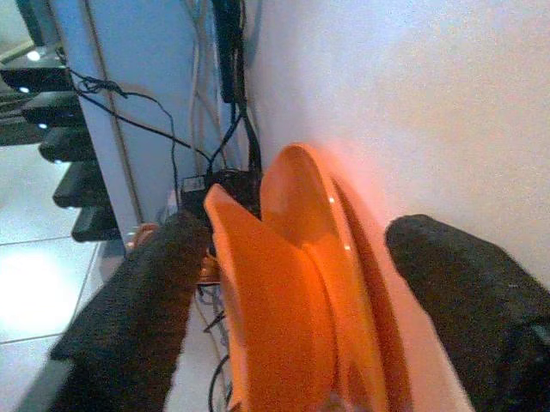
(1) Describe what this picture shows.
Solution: Two dark gripper fingers are on either side of shiny orange curved dishes beside a pale wall, with dark cables and a light tiled floor in the background.
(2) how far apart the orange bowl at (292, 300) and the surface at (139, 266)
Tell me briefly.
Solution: The orange bowl at (292, 300) and the surface at (139, 266) sit about 0.134 m from each other.
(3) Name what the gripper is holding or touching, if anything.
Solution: Nothing clearly; orange dishes are between its fingers.
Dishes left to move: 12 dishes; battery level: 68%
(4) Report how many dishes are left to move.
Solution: There are 12 dishes left to move.
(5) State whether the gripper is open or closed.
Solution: The gripper is open.
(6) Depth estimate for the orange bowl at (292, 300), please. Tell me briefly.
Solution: The distance between the lens and the orange bowl at (292, 300) is 0.198 m.
